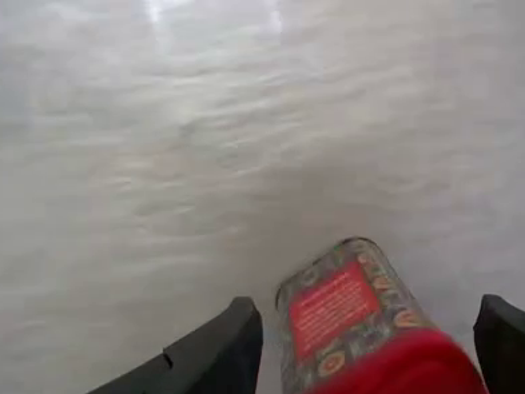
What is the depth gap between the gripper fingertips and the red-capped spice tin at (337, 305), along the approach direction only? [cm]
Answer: 2.4 centimeters
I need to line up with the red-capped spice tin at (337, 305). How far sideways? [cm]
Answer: 0.7 centimeters to the left
